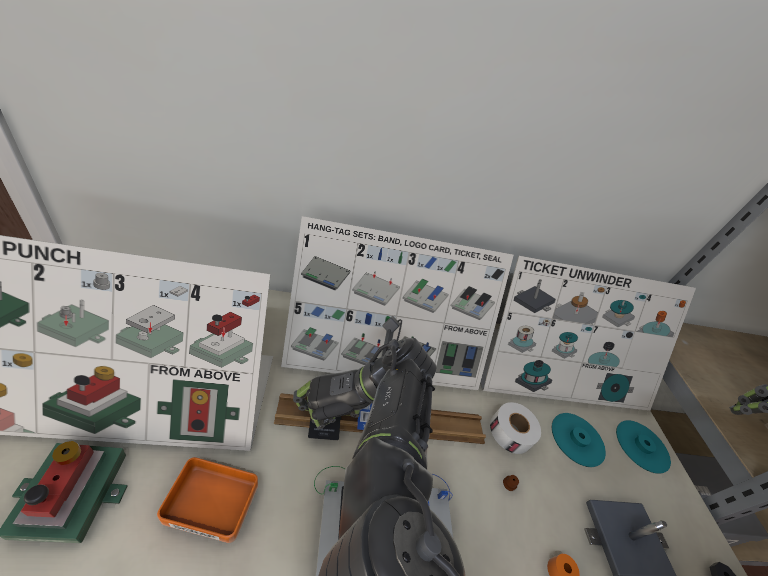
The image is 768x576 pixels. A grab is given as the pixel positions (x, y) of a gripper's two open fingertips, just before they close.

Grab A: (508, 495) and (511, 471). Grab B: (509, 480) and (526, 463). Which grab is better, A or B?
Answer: A

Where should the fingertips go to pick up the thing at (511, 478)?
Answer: [[500, 493], [518, 474]]

